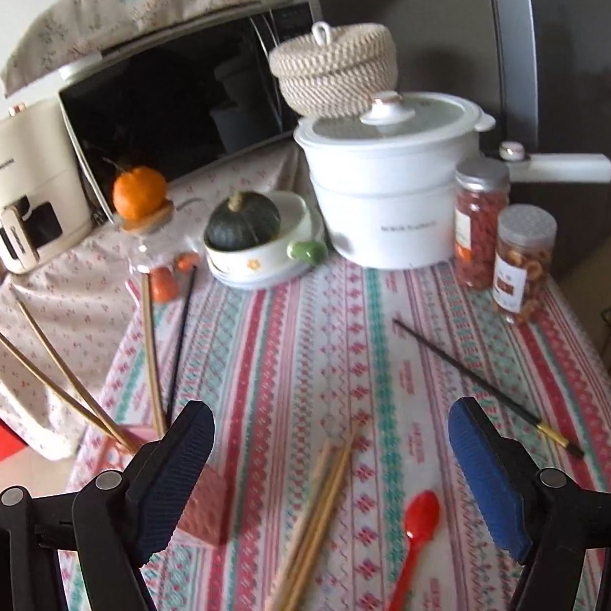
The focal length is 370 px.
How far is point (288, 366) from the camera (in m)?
0.40
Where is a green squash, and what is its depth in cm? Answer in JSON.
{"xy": [253, 234], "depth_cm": 46.0}
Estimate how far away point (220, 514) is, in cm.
27.6
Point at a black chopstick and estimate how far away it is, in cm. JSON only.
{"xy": [483, 384], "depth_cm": 32.5}
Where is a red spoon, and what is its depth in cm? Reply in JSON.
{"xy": [413, 529], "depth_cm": 23.9}
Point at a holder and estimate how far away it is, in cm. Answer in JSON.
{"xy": [203, 504], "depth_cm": 25.4}
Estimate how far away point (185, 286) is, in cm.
54.3
